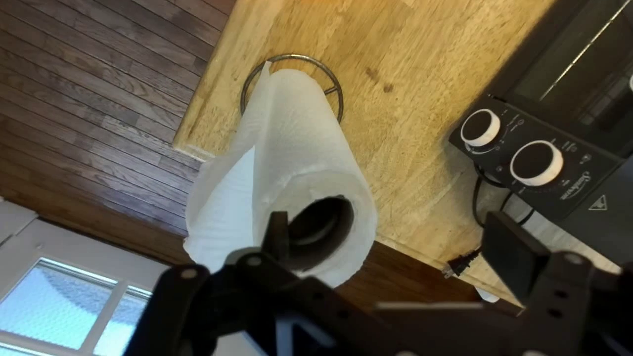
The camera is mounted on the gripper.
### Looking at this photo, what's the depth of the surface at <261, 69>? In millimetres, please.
It's about 423 millimetres away.

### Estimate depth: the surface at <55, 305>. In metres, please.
Depth: 1.279 metres.

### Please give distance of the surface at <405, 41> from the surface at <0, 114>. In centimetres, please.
Somewhere around 149.1 centimetres.

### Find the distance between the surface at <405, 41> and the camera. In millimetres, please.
Maybe 427 millimetres.

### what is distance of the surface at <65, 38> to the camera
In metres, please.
Looks like 1.194 metres.

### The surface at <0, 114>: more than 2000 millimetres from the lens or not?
No.

